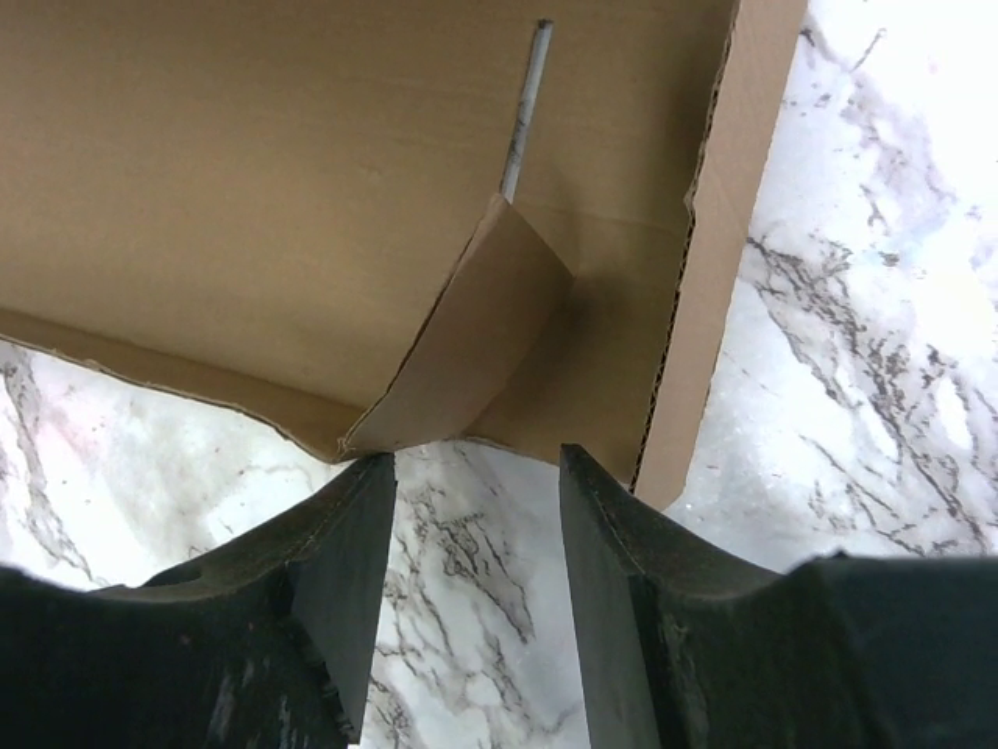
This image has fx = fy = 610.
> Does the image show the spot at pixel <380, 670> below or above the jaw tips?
Below.
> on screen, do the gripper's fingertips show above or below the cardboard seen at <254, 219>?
Below.
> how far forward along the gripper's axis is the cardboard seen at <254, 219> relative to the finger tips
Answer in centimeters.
7.9 cm.
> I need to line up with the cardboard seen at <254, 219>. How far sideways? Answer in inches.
2.8 in left.
